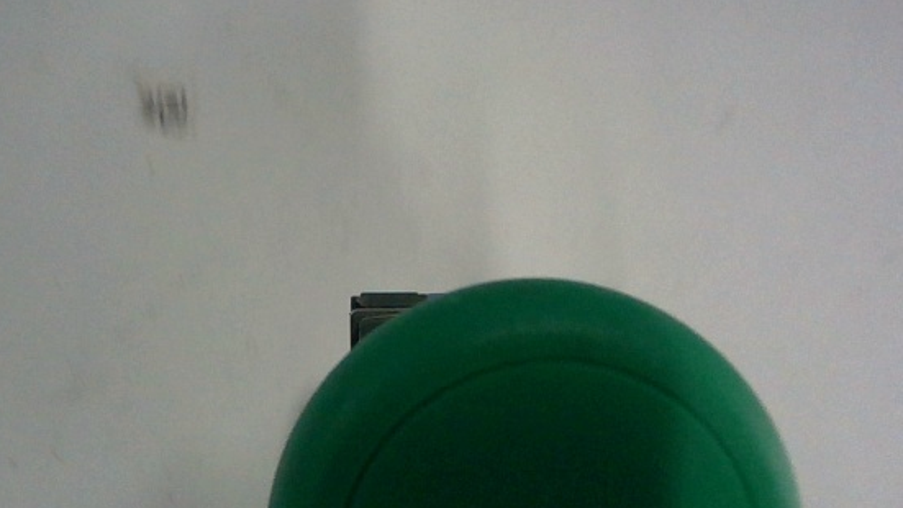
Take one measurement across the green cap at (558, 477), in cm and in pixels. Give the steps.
Physical span ≈ 5.2 cm
Edges: (276, 477), (792, 477)
Span in the image = 792 − 276 = 516 px
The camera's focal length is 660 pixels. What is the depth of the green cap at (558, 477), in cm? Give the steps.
Distance = focal length × physical span ÷ span in the image = 660 × 5.2 ÷ 516 = 6.7 cm
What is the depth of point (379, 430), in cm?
6.3
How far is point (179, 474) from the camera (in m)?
0.17
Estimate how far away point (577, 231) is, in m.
0.20
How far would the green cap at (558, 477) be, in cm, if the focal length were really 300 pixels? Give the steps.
Distance = focal length × physical span ÷ span in the image = 300 × 5.2 ÷ 516 = 3.0 cm
